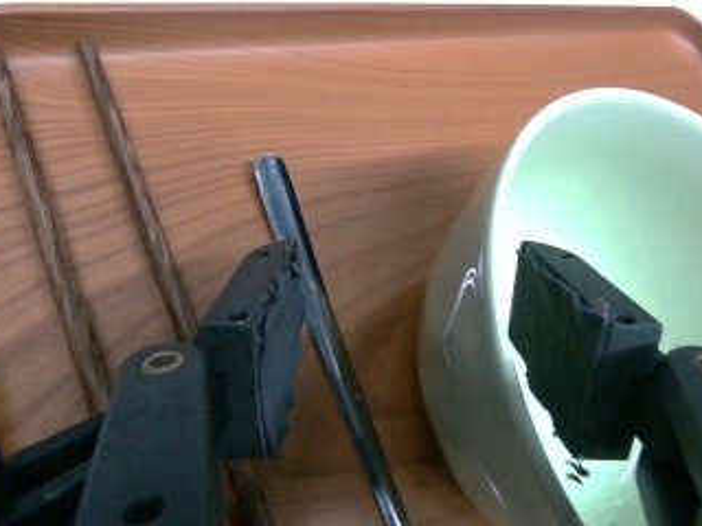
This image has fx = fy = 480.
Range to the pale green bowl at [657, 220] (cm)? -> 15.0 cm
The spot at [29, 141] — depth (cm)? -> 11.9 cm
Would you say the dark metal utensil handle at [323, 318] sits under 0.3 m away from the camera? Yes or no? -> Yes
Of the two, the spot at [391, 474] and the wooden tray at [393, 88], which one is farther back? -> The wooden tray at [393, 88]
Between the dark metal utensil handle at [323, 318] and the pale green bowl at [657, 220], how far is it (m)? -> 0.112 m
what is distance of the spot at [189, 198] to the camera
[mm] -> 132 mm
